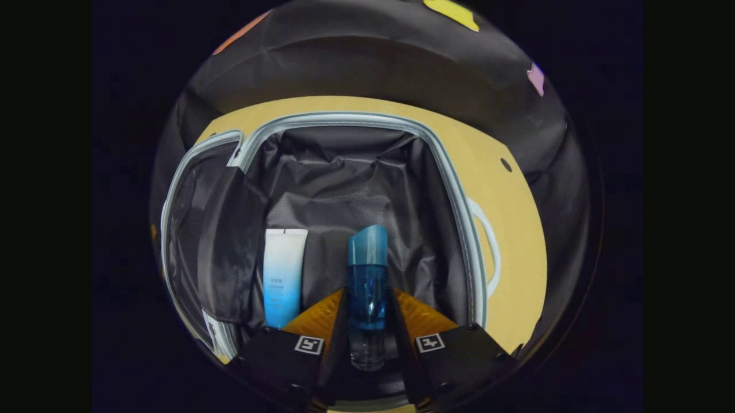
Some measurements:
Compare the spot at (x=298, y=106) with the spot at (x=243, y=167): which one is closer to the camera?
The spot at (x=243, y=167).
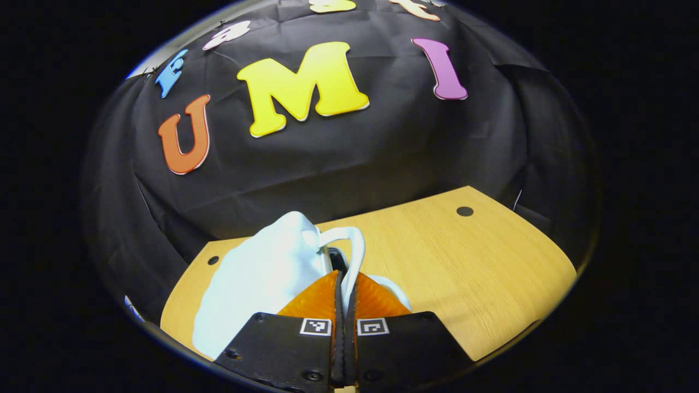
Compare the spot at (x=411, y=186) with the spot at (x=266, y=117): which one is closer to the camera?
The spot at (x=266, y=117).
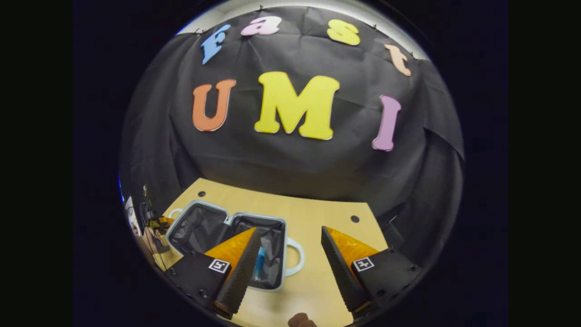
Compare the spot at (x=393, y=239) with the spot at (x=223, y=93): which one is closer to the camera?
The spot at (x=223, y=93).
